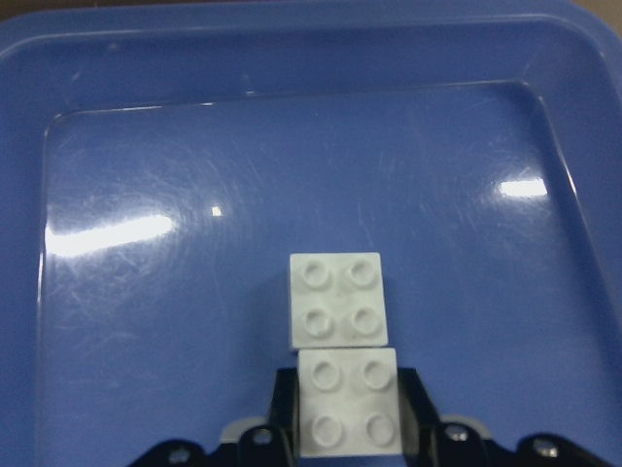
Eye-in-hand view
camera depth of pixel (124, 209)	0.17 m
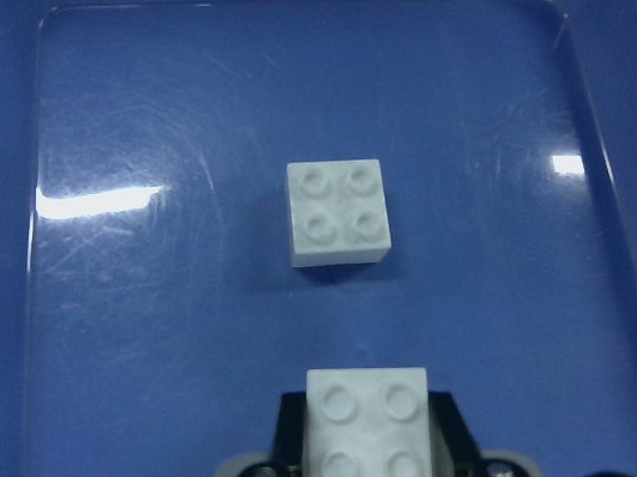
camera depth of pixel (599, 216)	0.21 m
